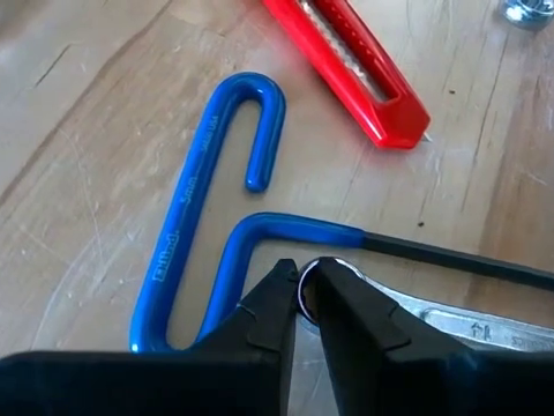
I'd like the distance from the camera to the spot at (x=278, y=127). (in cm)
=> The depth is 12.7 cm.
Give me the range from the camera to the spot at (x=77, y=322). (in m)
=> 0.103 m.
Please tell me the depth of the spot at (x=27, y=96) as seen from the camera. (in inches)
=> About 5.1 in from the camera.
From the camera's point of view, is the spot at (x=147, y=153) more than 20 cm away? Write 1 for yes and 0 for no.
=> 0
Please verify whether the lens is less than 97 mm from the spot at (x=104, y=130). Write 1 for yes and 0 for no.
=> 0
